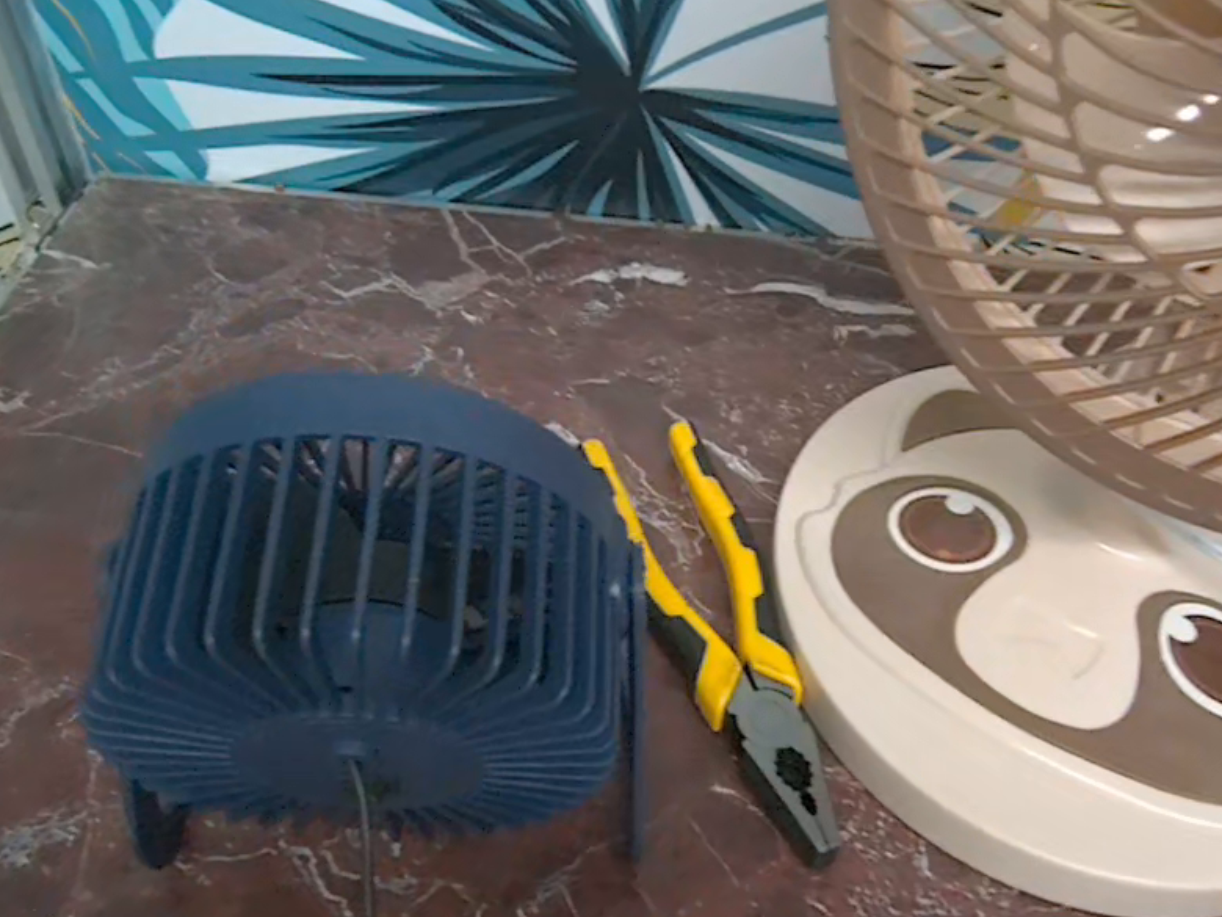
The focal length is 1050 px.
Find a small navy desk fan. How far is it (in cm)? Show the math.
Position in the image: (376, 582)
Endpoints: (329, 373), (378, 812)
Size in the image = sqrt((378 - 329)^2 + (812 - 373)^2) = 442 px
Actual size ≈ 10.3 cm
Depth = focal length * actual size / size in the image = 1050 * 10.3 / 442 = 24.5 cm
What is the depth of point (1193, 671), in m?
0.337
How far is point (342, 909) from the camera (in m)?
0.308
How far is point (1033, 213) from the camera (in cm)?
23.6
